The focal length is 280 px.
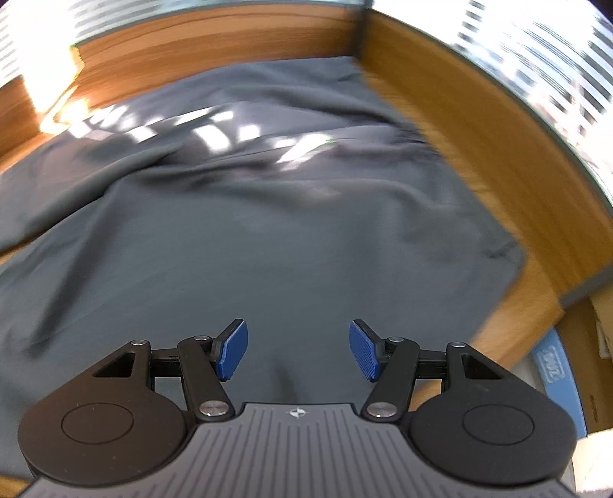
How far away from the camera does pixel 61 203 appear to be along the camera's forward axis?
0.787 ft

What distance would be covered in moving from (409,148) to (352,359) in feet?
0.822

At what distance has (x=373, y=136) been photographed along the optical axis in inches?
12.43

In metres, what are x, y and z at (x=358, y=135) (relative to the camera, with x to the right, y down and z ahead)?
(0.070, -0.139, 0.310)

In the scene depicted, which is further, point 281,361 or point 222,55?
point 222,55

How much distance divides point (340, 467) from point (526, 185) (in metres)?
0.355

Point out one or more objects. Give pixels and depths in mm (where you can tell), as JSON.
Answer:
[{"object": "blue-labelled box", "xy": [555, 368]}, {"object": "wooden table", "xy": [536, 306], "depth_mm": 227}]

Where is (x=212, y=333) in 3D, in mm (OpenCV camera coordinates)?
(-63, 57, 199)

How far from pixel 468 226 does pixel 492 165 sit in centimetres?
11.5

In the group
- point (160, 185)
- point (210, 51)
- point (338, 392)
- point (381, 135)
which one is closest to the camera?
point (338, 392)

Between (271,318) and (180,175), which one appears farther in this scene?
(180,175)

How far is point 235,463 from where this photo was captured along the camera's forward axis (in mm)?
39

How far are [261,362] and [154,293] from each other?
102 millimetres

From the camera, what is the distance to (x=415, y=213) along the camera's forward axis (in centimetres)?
26.3

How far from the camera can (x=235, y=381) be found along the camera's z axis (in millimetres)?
183

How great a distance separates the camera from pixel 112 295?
0.661 ft

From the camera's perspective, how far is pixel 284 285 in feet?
0.731

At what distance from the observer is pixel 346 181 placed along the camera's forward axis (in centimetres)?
27.8
